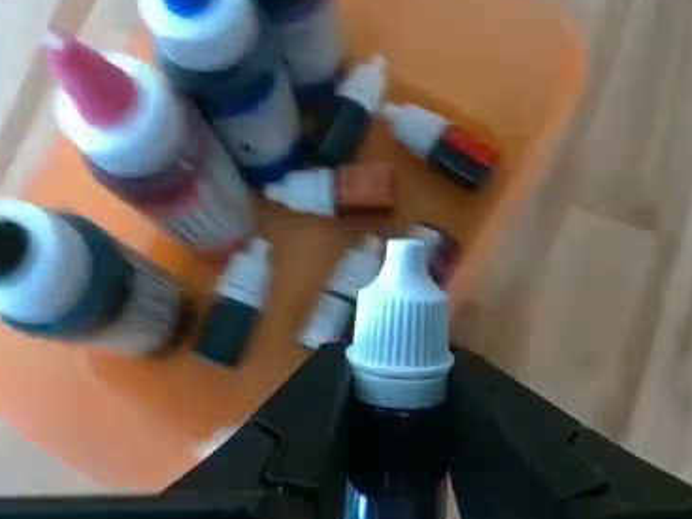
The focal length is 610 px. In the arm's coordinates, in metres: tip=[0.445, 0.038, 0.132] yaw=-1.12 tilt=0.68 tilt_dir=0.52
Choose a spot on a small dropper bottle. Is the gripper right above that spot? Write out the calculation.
Small dropper bottle: pixel (395, 372)
Going straight down, the gripper lands at: (409, 380)
Error right in the image ≈ -0.003 m
Error up in the image ≈ -0.002 m
Image right, in the arm's axes = (cos(yaw), sin(yaw)) = (cos(-1.12), sin(-1.12)) = (0.436, -0.900)
Image up, in the arm's axes = (-sin(yaw), cos(yaw)) = (0.900, 0.436)
Move = error right * image right + error up * image up = -0.003 * (0.436, -0.900) + (-0.002) * (0.900, 0.436) = (-0.003, 0.002) m
Goal = tip + move = (0.445, 0.038) + (-0.003, 0.002) = (0.442, 0.040) m
Length of the move = sqrt((-0.003)^2 + 0.002^2) = 0.004 m
Lined up (within 0.02 m)? 0.004 < 0.02, so yes
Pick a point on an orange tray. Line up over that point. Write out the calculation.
Orange tray: pixel (519, 68)
Going straight down, the gripper lands at: (409, 380)
Error right in the image ≈ 0.052 m
Error up in the image ≈ 0.144 m
Image right, in the arm's axes = (cos(yaw), sin(yaw)) = (cos(-1.12), sin(-1.12)) = (0.436, -0.900)
Image up, in the arm's axes = (-sin(yaw), cos(yaw)) = (0.900, 0.436)
Move = error right * image right + error up * image up = 0.052 * (0.436, -0.900) + 0.144 * (0.900, 0.436) = (0.152, 0.016) m
Goal = tip + move = (0.445, 0.038) + (0.152, 0.016) = (0.597, 0.054) m
Length of the move = sqrt(0.152^2 + 0.016^2) = 0.153 m
Lined up already (within 0.02 m)? 0.153 >= 0.02, so no
